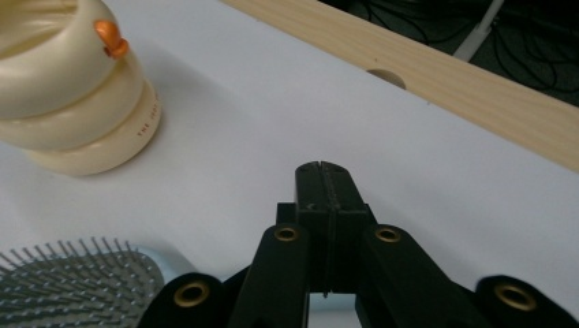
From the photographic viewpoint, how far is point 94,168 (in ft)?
0.712

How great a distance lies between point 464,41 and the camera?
49.75 inches

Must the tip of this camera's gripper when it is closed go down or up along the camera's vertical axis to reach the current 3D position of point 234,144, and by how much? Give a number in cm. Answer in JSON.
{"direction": "up", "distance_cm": 2.2}

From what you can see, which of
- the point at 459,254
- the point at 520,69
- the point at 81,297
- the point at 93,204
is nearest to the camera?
the point at 81,297

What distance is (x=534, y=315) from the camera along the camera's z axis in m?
0.050

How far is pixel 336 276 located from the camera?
0.250 ft

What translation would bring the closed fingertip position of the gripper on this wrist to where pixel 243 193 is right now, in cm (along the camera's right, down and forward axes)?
(-4.2, 1.5, 10.4)

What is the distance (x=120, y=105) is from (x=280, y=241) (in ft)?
0.594

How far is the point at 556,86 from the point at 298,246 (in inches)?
60.21

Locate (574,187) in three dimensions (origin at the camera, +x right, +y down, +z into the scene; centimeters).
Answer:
(19.9, 1.7, 20.7)

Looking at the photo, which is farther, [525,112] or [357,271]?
[525,112]

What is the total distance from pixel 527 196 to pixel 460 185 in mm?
44

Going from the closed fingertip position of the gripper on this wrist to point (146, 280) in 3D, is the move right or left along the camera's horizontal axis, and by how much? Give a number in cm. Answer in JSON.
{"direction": "left", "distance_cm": 8.8}

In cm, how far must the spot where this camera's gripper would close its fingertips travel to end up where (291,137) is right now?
13.2

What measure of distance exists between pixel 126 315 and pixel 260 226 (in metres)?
0.089

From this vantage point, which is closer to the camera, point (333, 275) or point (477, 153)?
point (333, 275)

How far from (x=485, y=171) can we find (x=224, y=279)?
19.8 cm

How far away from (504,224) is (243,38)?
0.915 feet

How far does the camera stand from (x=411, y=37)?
134.5 centimetres

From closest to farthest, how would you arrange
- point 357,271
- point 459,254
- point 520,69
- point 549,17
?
1. point 357,271
2. point 459,254
3. point 520,69
4. point 549,17

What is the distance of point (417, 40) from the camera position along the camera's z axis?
4.377ft

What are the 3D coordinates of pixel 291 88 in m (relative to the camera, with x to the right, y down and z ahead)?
(0.002, -0.068, 0.269)

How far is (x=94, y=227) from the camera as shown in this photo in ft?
0.679

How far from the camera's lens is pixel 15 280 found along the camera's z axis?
0.157 m

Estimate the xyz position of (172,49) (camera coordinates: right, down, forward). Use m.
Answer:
(-0.120, -0.117, 0.304)

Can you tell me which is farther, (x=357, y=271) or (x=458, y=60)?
(x=458, y=60)

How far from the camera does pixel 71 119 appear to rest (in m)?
0.181
